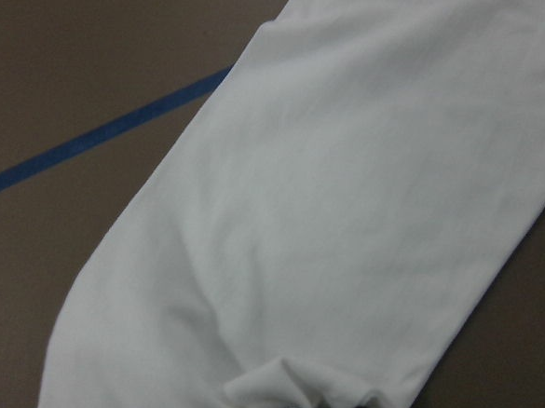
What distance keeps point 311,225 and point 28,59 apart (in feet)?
0.597

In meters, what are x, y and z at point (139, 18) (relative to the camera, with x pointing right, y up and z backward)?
(-0.076, 0.106, -0.249)

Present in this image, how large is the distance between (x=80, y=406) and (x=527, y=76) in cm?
25.5

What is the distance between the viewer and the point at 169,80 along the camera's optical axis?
0.230 m

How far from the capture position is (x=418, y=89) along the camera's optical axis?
0.220 metres

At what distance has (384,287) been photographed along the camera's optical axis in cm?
17.9

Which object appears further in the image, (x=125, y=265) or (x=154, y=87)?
(x=154, y=87)

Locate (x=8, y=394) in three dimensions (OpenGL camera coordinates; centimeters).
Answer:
(-10.2, -7.3, -16.8)

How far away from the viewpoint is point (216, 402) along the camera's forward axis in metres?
0.162

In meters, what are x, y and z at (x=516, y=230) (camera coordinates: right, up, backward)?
(0.106, -0.012, -0.187)

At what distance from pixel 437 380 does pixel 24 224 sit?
0.187 m

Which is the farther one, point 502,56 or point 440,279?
point 502,56

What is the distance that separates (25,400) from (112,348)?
3.6 cm

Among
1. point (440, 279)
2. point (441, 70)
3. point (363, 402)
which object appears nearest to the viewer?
point (363, 402)

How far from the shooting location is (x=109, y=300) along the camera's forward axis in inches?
7.13

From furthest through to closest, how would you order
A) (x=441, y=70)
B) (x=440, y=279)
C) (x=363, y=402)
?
(x=441, y=70)
(x=440, y=279)
(x=363, y=402)

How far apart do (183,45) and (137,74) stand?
0.031m

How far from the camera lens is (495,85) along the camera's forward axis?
219 millimetres

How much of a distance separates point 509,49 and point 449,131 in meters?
0.065

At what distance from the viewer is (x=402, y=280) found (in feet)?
0.588

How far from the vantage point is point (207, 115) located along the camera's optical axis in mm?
218

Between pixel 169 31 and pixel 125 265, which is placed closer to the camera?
pixel 125 265

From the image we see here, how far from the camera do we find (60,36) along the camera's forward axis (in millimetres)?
245
